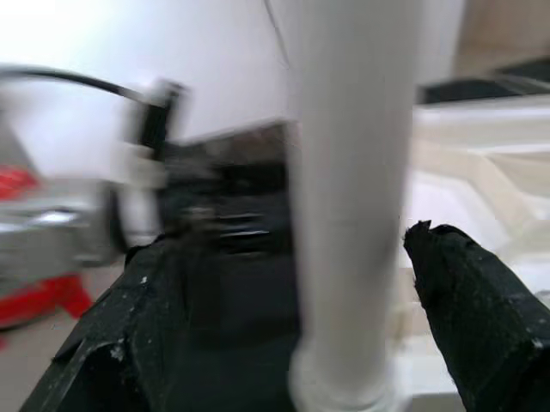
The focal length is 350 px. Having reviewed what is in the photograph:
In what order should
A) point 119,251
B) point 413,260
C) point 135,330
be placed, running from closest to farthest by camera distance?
point 135,330
point 413,260
point 119,251

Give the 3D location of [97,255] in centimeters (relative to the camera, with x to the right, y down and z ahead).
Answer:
(-10.7, 3.1, 21.0)

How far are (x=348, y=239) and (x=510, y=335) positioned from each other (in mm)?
45

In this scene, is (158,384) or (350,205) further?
(350,205)

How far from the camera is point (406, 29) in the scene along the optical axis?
7.0 centimetres

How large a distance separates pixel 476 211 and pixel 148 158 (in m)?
0.276

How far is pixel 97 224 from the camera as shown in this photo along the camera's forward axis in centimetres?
20.1

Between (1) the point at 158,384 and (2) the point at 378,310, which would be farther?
(2) the point at 378,310

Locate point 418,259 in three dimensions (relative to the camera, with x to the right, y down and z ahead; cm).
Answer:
(3.7, 1.5, 9.1)

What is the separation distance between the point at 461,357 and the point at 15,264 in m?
0.211

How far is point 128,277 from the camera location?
7.3cm

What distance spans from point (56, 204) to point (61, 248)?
0.025 metres

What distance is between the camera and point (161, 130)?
0.189 meters

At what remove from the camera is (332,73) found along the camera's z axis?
75 millimetres

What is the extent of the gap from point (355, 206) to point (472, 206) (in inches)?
10.62

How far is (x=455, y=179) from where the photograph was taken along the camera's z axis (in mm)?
342

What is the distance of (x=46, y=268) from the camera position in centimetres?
19.5

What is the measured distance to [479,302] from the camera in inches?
2.69

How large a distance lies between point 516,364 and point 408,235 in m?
0.038

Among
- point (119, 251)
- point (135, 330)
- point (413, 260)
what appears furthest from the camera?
point (119, 251)

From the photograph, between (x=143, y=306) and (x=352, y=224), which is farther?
(x=352, y=224)

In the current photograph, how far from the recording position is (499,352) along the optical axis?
6.3cm

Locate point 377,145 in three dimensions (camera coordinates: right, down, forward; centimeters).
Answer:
(2.5, -1.4, 8.3)
